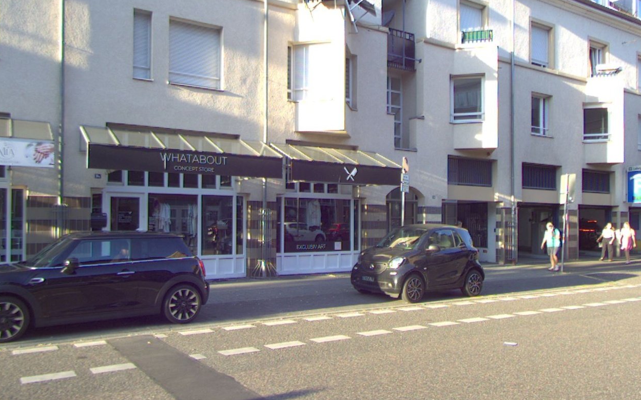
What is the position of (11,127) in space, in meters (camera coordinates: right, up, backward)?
(-6.72, 1.52, -10.67)

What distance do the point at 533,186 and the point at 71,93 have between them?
1943 centimetres

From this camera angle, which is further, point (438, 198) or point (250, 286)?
point (438, 198)

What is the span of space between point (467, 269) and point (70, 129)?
31.0ft

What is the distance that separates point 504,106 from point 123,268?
53.7ft

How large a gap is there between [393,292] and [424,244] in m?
1.18

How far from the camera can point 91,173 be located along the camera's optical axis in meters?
11.4

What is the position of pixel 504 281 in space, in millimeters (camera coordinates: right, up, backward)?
(4855, -2075, -13635)

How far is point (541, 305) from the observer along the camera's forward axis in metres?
9.54

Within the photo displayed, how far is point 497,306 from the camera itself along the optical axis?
9.55 m

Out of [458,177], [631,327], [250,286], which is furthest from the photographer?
[458,177]

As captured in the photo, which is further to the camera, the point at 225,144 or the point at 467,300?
the point at 225,144

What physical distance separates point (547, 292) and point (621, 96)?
16876 mm

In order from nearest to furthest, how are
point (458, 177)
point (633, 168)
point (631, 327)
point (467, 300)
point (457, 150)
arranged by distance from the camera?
point (631, 327) < point (467, 300) < point (457, 150) < point (458, 177) < point (633, 168)

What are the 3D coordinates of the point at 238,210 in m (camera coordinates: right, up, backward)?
(-2.30, -0.29, -14.00)

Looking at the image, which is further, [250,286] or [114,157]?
[250,286]

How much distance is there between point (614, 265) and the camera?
1859cm

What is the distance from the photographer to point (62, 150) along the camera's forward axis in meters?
11.1

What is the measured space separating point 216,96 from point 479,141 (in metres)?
9.45

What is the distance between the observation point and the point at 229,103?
44.0 ft

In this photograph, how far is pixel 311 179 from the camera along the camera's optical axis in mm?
14630

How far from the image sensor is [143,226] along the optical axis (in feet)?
40.4

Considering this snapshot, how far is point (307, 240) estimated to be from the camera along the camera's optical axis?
1494cm
